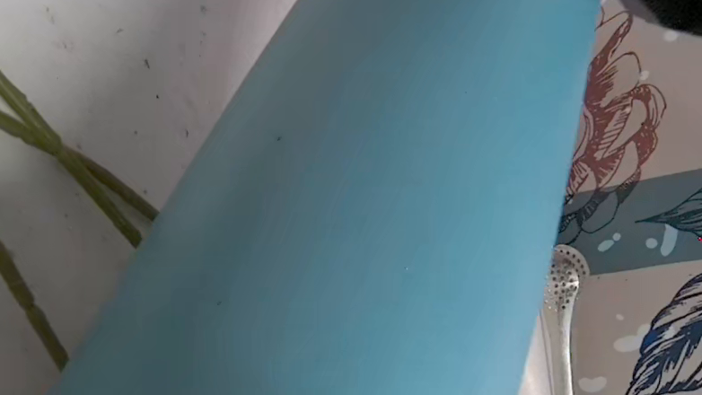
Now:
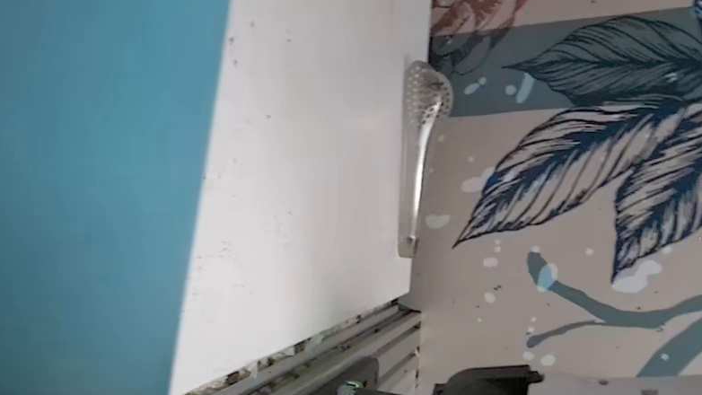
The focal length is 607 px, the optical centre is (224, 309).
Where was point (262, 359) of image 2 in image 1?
out of view
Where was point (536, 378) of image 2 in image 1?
out of view
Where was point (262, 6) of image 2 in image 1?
hidden
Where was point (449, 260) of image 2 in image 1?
out of view
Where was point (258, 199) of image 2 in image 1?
out of view
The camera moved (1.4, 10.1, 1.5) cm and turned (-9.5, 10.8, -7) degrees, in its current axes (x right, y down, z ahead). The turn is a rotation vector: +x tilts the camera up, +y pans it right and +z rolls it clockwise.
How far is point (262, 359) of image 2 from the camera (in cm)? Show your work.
Match in image 1: out of view, so can't triangulate
Estimated depth ≈ 37.1 cm
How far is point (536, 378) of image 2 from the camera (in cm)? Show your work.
Match in image 1: out of view, so can't triangulate
Estimated depth ≈ 40.0 cm
